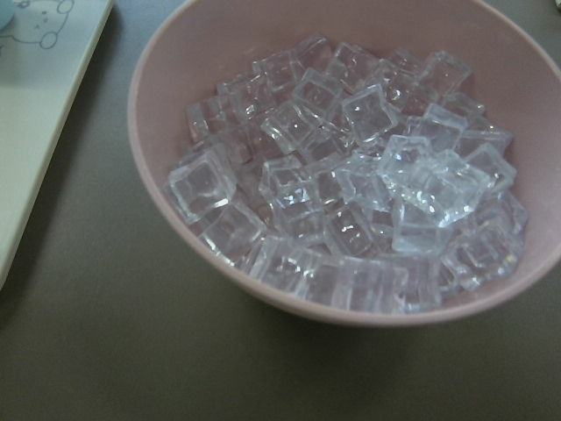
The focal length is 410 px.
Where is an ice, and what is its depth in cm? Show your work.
Position in the image: (443, 74)
Endpoints: (425, 61), (460, 84)
Span in pixels = √((460 - 425)² + (84 - 61)²) = 42 px
Physical span ≈ 2.4 cm
Distance from the camera = focal length · physical span / span in pixels = 410 · 2.4 / 42 = 23.4 cm
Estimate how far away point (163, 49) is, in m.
0.194
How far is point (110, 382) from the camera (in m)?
0.206
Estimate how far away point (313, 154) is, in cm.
22.2
